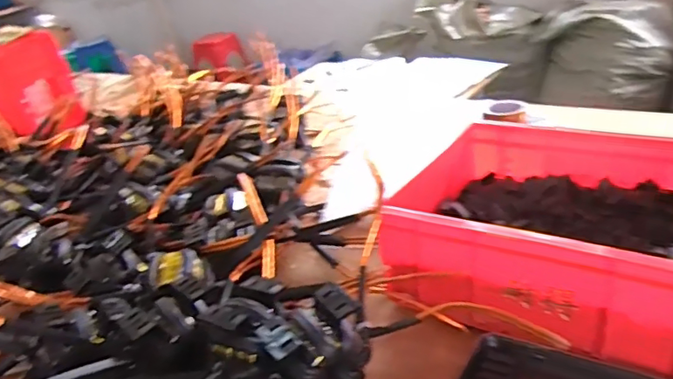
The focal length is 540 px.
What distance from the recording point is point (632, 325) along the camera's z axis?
0.538 metres

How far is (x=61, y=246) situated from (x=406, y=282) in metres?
0.513

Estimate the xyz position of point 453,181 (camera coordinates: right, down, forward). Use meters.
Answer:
(0.174, -0.011, 0.821)

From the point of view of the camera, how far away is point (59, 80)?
1.339 m

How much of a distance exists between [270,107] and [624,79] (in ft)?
5.601

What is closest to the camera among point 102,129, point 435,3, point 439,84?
point 102,129

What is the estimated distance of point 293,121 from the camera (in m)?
1.047

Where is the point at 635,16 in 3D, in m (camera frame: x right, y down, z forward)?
(1.197, -0.692, 2.268)

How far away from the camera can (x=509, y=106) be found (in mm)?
1149

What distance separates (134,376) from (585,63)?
229.1cm

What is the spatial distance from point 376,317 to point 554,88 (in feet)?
6.259

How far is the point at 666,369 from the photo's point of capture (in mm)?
537

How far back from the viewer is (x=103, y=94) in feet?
5.990

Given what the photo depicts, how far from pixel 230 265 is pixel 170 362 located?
165 millimetres

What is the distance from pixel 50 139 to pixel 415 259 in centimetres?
93.3

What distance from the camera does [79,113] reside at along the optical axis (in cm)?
126.0

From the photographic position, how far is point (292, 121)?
1.047 m

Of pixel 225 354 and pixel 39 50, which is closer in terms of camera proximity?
pixel 225 354

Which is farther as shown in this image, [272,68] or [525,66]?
[525,66]

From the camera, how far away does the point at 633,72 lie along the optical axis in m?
2.231

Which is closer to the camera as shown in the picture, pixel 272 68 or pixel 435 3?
pixel 272 68

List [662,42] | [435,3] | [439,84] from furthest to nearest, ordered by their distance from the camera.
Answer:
1. [435,3]
2. [662,42]
3. [439,84]

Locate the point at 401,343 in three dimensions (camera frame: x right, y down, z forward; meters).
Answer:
(0.076, 0.183, 0.636)
